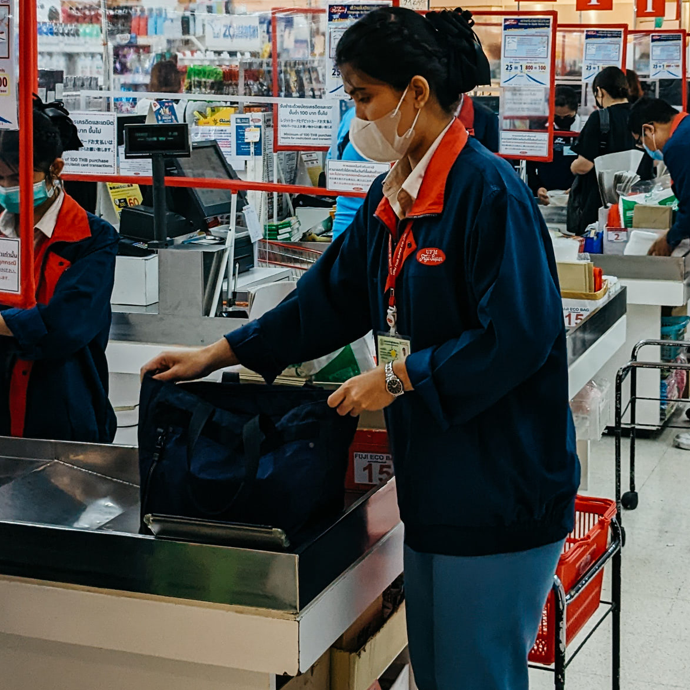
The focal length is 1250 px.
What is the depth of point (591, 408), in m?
4.293
